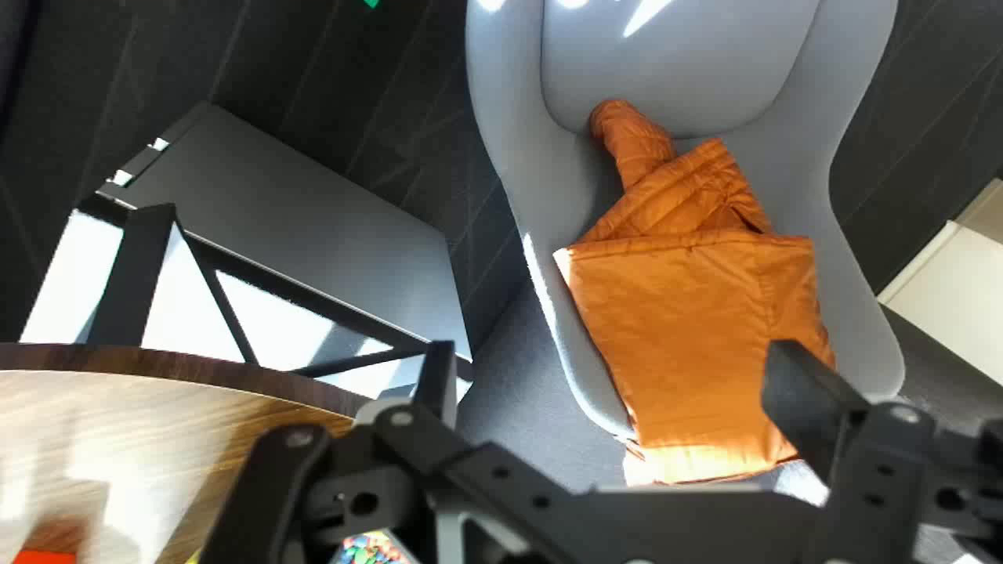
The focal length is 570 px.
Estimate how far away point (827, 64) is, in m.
0.872
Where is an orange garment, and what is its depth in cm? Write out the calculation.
Location: (691, 284)
Edge pixels: (624, 102), (769, 468)
Apparent size = sqrt((769 - 624)^2 + (468 - 102)^2) = 394 px
True size ≈ 56.3 cm
Depth = focal length * true size / apparent size = 570 * 56.3 / 394 = 81.4 cm
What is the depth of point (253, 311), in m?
0.767
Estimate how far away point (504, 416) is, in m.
1.367
